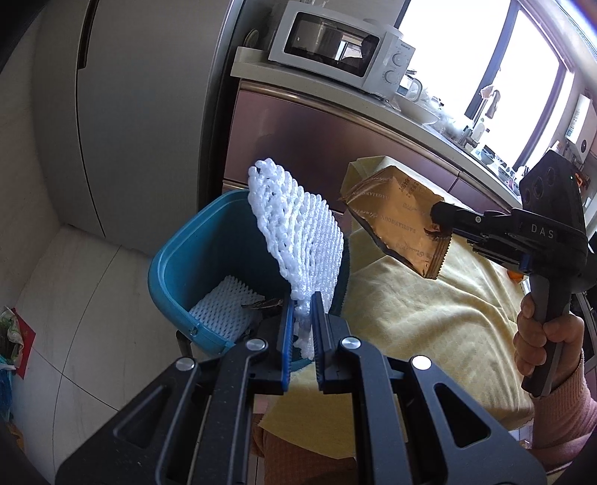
From this vantage point, how far off is the spot at pixel <230, 72>?
A) 47 cm
B) 22 cm
C) 10 cm
A)
depth from camera for the spot at pixel <154, 329>
A) 246 cm
B) 466 cm
C) 130 cm
D) 69 cm
D)
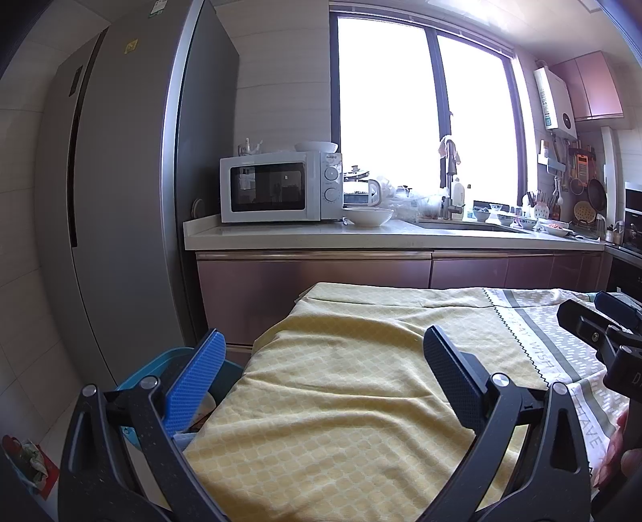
From this vantage point, how far off is the spot at pixel <265, 383>?
A) 23 cm
B) 107 cm
C) 230 cm
D) 50 cm
A)
depth from camera for the spot at pixel <515, 184>
A) 134 cm
B) 89 cm
A)
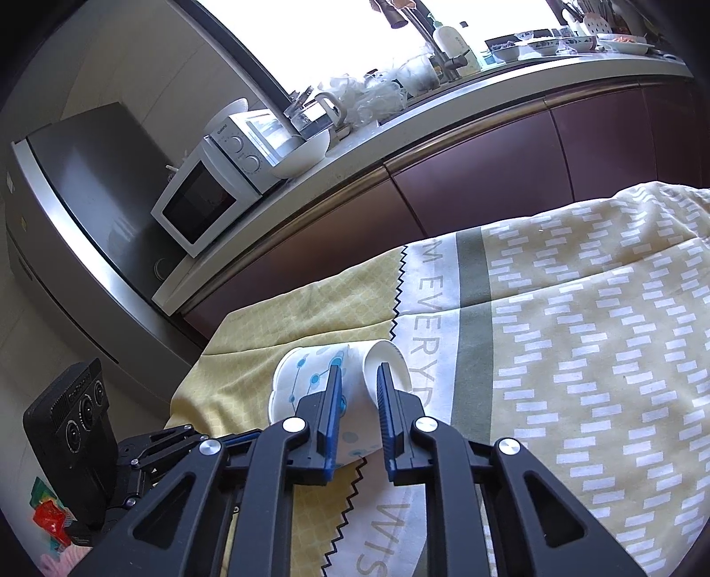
From this vantage point, how far off is the spot at pixel <471, 349>?
A) 27 cm
B) 15 cm
C) 50 cm
B)
depth from camera for the spot at pixel <245, 345>
A) 59 cm
B) 18 cm
C) 33 cm
C)
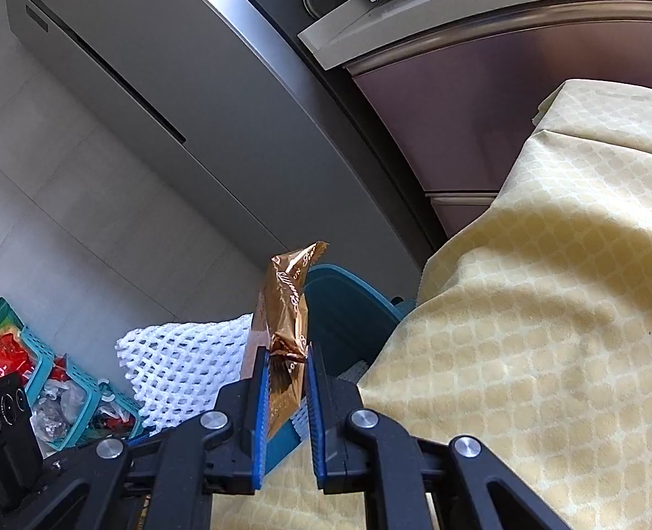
From this vantage point, how far off is the spot at pixel <457, 426>?
A) 13 cm
B) 27 cm
C) 9 cm
D) 19 cm
A)
depth from camera for the spot at pixel <247, 417>
A) 11 cm
B) 8 cm
C) 16 cm
B)
